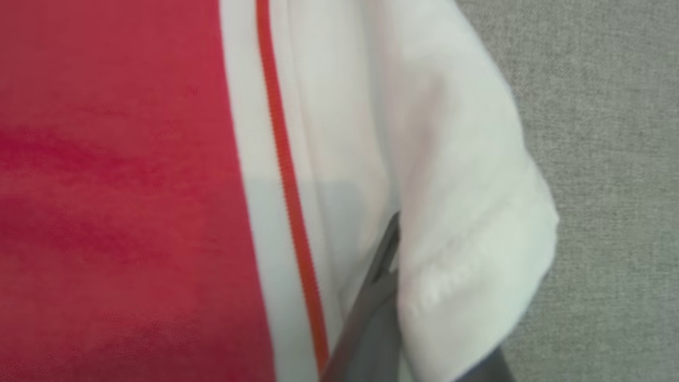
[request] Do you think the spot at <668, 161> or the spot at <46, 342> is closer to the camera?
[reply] The spot at <46, 342>
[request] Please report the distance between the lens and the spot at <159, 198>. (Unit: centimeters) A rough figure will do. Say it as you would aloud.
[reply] Ten centimetres
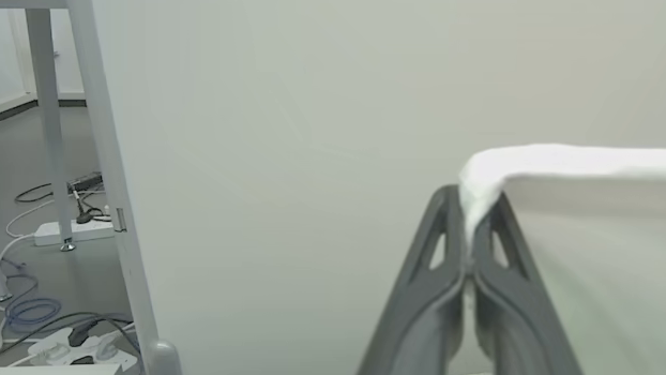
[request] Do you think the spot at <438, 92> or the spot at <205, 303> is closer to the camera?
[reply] The spot at <438, 92>
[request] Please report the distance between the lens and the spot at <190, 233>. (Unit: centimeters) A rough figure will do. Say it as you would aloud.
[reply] Seventy-four centimetres
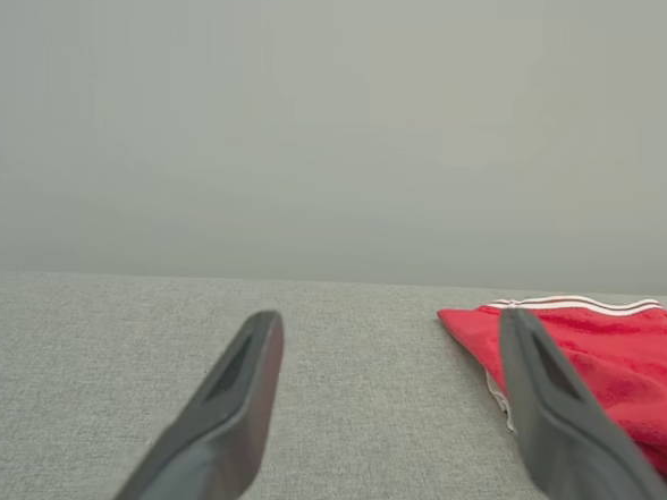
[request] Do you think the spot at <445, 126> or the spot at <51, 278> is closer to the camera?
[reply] The spot at <51, 278>
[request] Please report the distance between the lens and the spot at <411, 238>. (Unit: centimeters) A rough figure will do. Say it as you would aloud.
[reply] Seventy-two centimetres
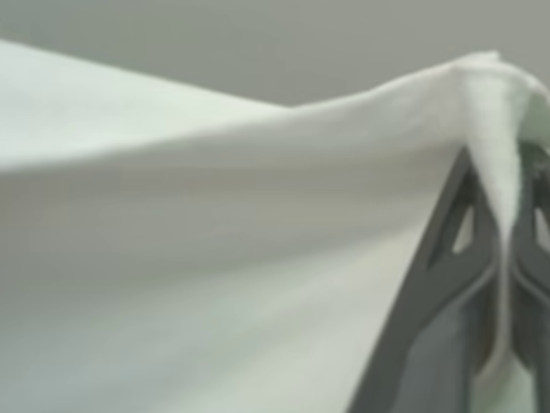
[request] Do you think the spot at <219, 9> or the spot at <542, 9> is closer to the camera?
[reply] The spot at <542, 9>
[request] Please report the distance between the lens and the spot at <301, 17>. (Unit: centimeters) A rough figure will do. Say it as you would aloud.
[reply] Sixty-two centimetres
